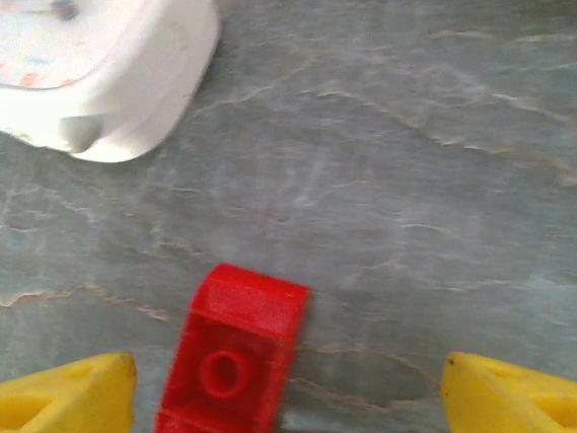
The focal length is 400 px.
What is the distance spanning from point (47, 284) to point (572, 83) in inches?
8.27

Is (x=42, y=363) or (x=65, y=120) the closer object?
(x=65, y=120)

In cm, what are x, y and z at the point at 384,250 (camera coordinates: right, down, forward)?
(3.3, 1.2, 13.6)

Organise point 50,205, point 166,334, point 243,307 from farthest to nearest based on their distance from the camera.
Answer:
1. point 50,205
2. point 166,334
3. point 243,307

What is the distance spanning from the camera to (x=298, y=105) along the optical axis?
154 mm

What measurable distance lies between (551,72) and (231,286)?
5.20 inches

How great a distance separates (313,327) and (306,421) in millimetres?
30

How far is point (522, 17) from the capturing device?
14.5cm

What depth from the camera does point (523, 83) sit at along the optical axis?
139 millimetres

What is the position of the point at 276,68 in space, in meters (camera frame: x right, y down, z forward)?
(-0.005, -0.059, 0.160)

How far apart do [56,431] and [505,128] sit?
150mm

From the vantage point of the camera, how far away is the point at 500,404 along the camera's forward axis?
0.069 m

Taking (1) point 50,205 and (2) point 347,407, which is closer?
(2) point 347,407

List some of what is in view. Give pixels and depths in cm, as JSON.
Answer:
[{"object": "red brick", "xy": [228, 372], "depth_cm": 12.1}]

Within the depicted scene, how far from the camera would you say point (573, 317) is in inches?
4.74

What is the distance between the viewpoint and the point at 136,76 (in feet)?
0.403

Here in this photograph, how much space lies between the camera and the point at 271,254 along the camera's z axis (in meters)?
0.143

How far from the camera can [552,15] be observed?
0.143 metres
